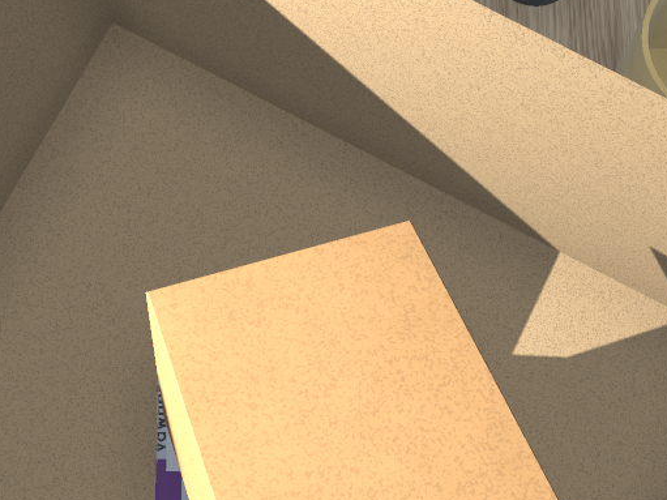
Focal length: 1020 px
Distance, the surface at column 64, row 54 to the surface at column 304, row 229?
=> Taking depth into account, the surface at column 64, row 54 and the surface at column 304, row 229 are 0.151 meters apart.
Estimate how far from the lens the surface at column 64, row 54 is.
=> The depth at the surface at column 64, row 54 is 0.506 meters.
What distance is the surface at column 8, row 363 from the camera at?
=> Along the camera's viewing axis, the surface at column 8, row 363 is 0.521 meters out.
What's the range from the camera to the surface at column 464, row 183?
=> The surface at column 464, row 183 is at a depth of 0.516 meters.
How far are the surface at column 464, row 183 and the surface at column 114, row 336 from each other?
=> Measured in 3D, the distance from the surface at column 464, row 183 to the surface at column 114, row 336 is 0.195 meters.
